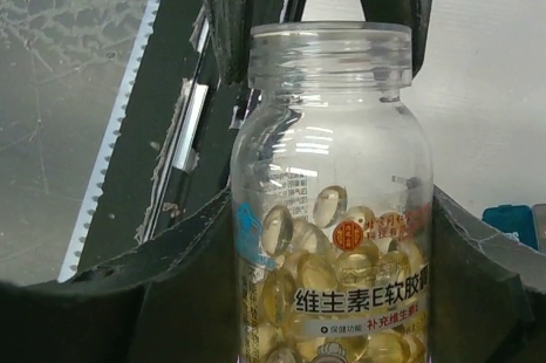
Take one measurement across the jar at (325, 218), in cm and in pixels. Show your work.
True span ~ 4.5 cm
Endpoints: (236, 218), (430, 218)
Span in pixels = 430 - 236 = 194 px
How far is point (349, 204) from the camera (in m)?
0.094
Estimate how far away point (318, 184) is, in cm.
9.4
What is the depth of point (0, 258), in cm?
35.9
